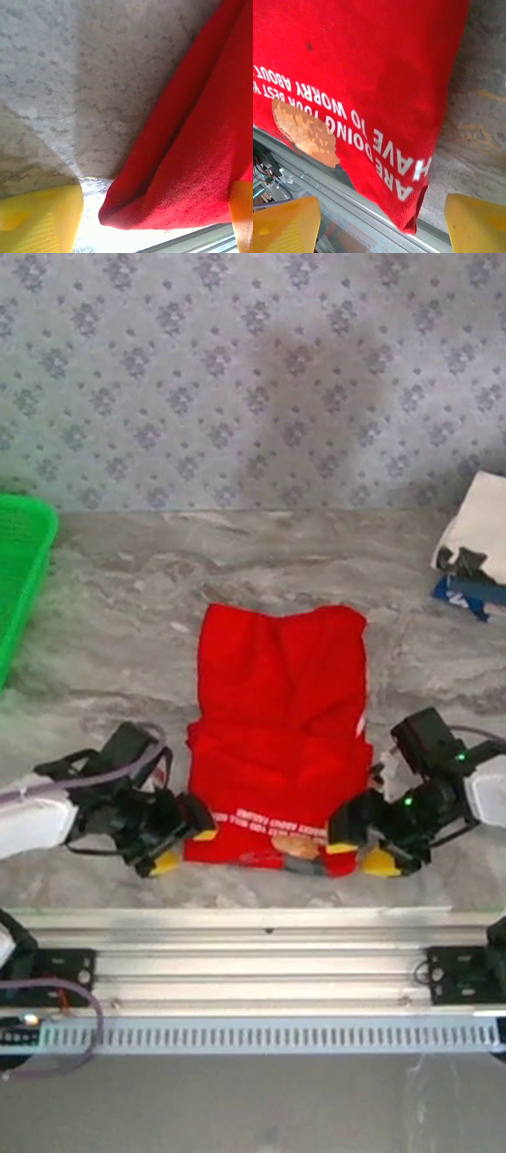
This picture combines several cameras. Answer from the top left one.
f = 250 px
How far off is the red cloth near (250, 74) from the fingertips in each gripper direction?
(a) left 29 millimetres; down 46 millimetres; forward 3 millimetres
(b) left 29 millimetres; up 46 millimetres; forward 3 millimetres
(c) right 29 millimetres; down 46 millimetres; forward 3 millimetres
(d) right 29 millimetres; up 46 millimetres; forward 3 millimetres

(d)

